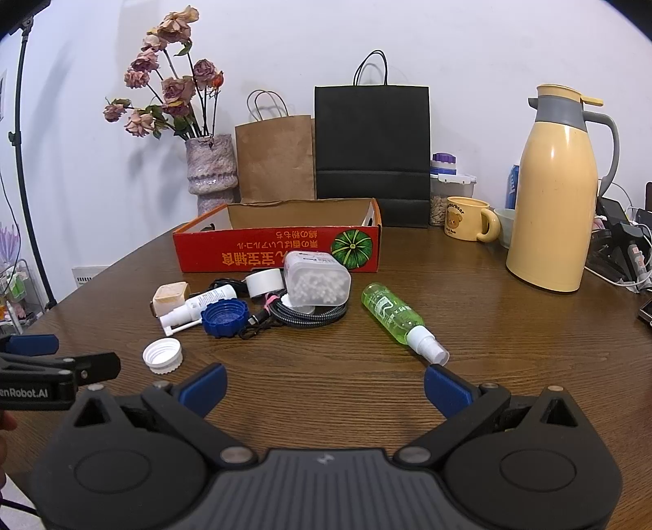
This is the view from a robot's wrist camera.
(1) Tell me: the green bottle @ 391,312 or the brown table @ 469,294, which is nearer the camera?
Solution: green bottle
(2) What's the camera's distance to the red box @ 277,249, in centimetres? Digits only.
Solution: 43.4
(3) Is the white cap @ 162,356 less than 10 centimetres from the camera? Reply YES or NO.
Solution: NO
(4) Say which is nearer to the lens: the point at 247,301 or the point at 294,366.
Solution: point at 294,366
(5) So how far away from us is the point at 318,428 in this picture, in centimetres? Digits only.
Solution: 20.5
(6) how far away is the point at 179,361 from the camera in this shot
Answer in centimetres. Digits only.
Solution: 26.4
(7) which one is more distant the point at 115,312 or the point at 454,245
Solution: point at 454,245
